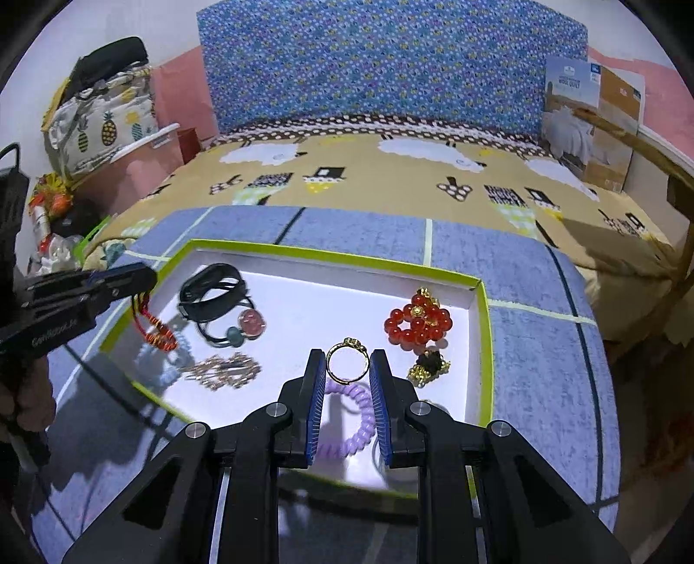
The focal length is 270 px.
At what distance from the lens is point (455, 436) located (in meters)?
0.063

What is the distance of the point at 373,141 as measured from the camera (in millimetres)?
796

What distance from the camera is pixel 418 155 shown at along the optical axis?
69.1 centimetres

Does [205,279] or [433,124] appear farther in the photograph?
[433,124]

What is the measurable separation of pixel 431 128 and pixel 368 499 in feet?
3.961

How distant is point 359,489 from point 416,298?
0.127m

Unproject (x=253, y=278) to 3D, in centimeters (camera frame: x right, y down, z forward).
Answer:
(-8.5, -1.2, 23.9)

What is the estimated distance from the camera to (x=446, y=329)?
0.524 feet

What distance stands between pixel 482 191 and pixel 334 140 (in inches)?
21.78

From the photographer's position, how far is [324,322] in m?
0.200

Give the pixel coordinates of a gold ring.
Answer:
(347, 360)

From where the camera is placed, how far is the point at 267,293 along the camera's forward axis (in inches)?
8.86

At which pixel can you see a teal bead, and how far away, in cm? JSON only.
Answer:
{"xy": [235, 336], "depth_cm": 18.3}

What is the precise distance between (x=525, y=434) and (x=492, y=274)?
14.9cm

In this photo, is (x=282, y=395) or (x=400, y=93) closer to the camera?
(x=282, y=395)

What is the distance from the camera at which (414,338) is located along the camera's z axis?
0.171m

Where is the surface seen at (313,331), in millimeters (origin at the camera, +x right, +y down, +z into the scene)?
(-23, 30, 195)

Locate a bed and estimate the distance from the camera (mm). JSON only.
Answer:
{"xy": [391, 182], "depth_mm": 543}

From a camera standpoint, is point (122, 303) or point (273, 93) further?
point (273, 93)

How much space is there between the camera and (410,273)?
0.649ft
